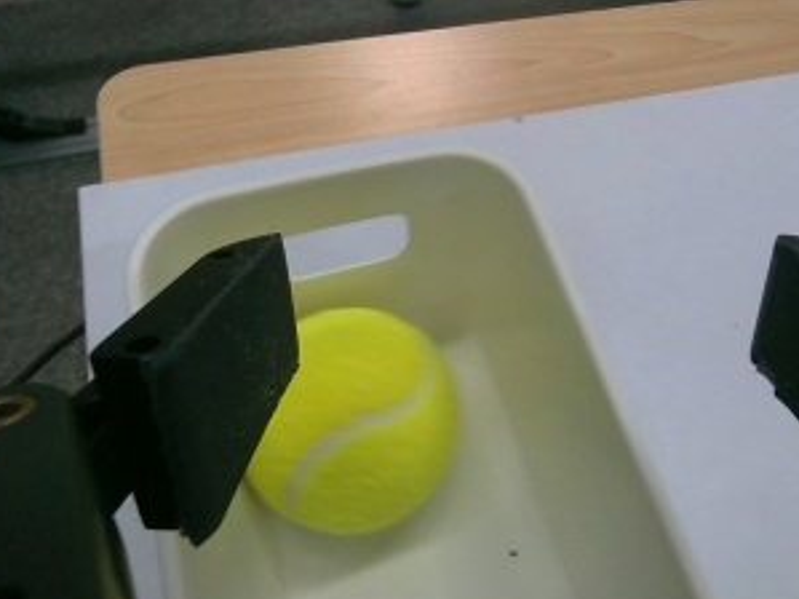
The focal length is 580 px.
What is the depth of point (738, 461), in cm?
22.1
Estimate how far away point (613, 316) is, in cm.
24.7
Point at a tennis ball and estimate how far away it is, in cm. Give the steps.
Position in the image: (354, 455)
Edges: (327, 530), (400, 318)
Span in pixels = sqrt((400 - 327)^2 + (530 - 318)^2) = 224 px
Actual span ≈ 7.0 cm
Distance = focal length * actual span / span in pixels = 580 * 7.0 / 224 = 18.1 cm
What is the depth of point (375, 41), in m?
0.35
